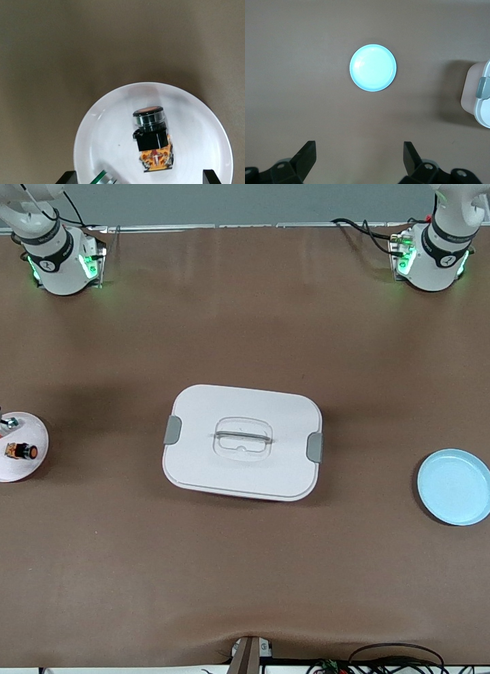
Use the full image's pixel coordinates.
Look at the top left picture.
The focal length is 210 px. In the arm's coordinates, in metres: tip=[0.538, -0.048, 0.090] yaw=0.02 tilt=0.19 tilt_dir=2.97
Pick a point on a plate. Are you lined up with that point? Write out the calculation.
Plate: pixel (197, 111)
Spot straight below the gripper: (154, 147)
Error right in the picture ≈ 0.046 m
Error up in the picture ≈ 0.036 m
Picture right, in the arm's axes = (cos(yaw), sin(yaw)) = (cos(0.02), sin(0.02)) = (1.000, 0.020)
Picture up, in the arm's axes = (-sin(yaw), cos(yaw)) = (-0.020, 1.000)
Move = error right × picture right + error up × picture up = 0.046 × (1.000, 0.020) + 0.036 × (-0.020, 1.000) = (0.045, 0.037) m
Goal = tip + move = (0.538, -0.048) + (0.045, 0.037) = (0.583, -0.011) m
Distance to move = √(0.045² + 0.037²) = 0.058 m
Lined up (within 0.02 m)? 0.058 ≥ 0.02, so no
